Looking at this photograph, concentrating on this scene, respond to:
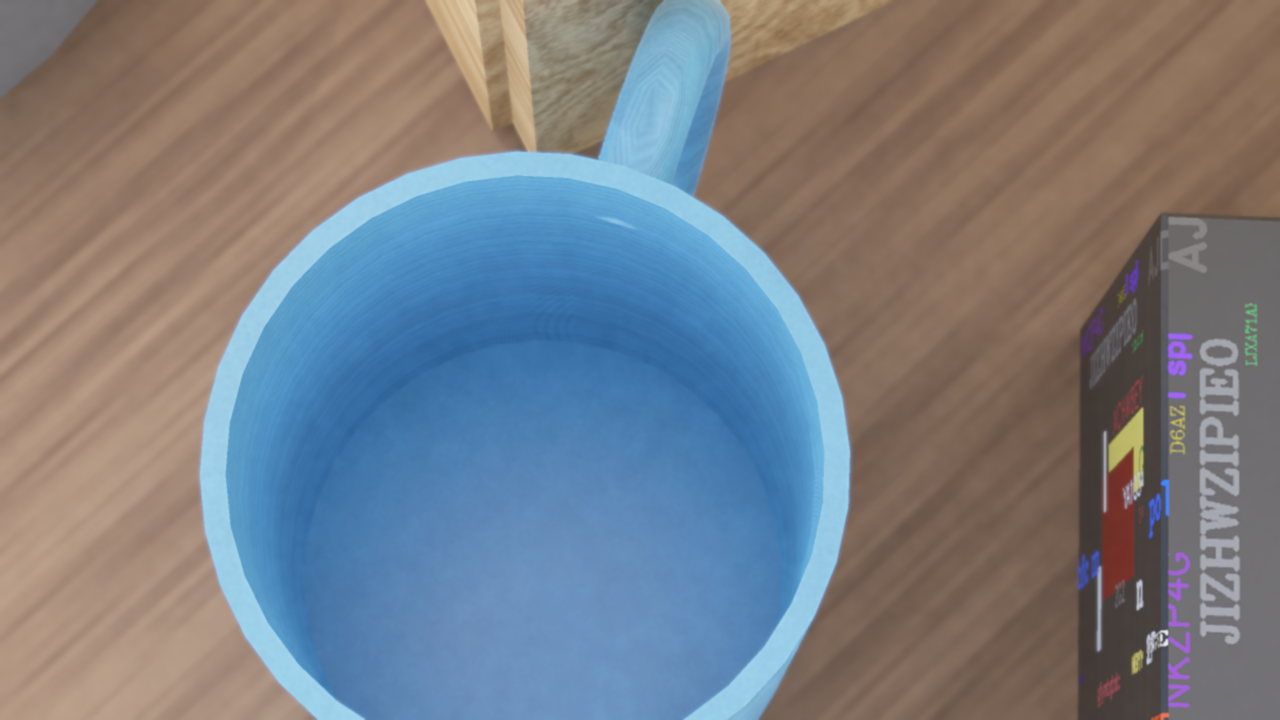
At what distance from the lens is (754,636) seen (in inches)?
16.83

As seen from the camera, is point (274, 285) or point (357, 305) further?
point (357, 305)

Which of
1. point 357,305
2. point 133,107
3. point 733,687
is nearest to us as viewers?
point 733,687

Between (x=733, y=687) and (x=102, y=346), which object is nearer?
(x=733, y=687)

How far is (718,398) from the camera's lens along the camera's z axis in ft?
1.391

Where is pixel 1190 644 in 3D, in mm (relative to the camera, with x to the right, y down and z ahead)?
(69, 36, 363)

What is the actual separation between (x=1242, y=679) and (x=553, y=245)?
0.104 m

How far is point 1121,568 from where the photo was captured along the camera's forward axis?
0.396 metres

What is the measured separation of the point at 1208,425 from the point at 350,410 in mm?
125

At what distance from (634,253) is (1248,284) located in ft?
0.260

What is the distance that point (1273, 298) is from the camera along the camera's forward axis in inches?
14.69

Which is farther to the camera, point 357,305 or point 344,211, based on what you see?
point 357,305

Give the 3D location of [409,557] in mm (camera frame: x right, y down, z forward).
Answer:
(-34, 29, 430)

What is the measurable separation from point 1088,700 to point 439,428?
0.103 m

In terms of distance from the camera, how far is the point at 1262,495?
0.368m

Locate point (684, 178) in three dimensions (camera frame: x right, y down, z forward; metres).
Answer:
(0.006, -0.026, 0.416)

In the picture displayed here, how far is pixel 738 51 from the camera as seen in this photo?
438 mm

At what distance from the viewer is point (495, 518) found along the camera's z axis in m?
0.431

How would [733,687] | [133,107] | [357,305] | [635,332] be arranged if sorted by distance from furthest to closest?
[133,107] > [635,332] > [357,305] > [733,687]

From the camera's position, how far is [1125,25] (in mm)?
453

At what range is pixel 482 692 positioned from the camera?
0.425m

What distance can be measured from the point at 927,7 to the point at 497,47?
78 mm

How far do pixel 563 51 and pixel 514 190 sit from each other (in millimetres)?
47
